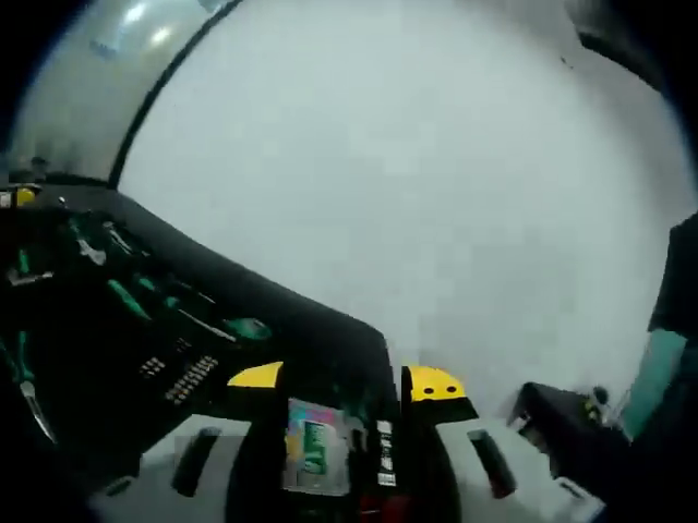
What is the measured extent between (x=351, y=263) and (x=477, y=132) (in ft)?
1.67

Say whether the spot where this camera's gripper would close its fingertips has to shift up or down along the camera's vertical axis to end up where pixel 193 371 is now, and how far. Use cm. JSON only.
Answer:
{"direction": "down", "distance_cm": 5.1}

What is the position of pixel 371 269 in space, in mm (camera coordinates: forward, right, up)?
(572, 63, -21)

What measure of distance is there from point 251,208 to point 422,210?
1.445 feet

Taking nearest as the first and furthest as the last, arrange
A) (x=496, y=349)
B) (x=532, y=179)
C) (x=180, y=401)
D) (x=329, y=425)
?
(x=180, y=401) < (x=329, y=425) < (x=532, y=179) < (x=496, y=349)

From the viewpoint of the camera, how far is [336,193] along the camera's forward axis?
1.801 feet

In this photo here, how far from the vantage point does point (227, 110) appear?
0.53 meters

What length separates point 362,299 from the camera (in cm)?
58.6

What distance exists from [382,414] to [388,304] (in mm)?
345

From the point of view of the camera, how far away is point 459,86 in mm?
475

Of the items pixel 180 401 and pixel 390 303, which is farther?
pixel 390 303

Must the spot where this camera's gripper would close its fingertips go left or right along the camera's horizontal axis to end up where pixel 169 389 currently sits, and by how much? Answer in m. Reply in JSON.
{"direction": "left", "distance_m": 0.163}

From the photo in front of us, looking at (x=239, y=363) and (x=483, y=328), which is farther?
(x=483, y=328)

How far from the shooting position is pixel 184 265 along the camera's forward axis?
36.1cm

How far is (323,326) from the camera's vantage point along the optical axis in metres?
0.43

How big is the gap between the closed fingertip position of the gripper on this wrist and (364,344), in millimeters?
337

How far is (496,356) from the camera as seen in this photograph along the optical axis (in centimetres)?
59.0

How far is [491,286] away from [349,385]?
1.614 feet

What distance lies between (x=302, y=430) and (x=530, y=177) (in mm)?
786

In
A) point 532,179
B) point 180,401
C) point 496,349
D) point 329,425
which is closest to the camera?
point 180,401

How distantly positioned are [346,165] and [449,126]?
0.31 meters

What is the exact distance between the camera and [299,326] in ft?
1.24

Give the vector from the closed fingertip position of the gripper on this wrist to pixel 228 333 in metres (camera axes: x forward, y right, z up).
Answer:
(0.127, -0.159, -0.037)

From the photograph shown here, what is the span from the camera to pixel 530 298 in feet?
1.79

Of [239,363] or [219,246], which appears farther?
[219,246]

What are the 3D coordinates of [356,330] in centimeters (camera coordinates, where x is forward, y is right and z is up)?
(49.3, 2.2, -15.3)

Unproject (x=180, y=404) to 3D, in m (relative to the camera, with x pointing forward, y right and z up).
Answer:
(0.125, -0.136, -0.119)
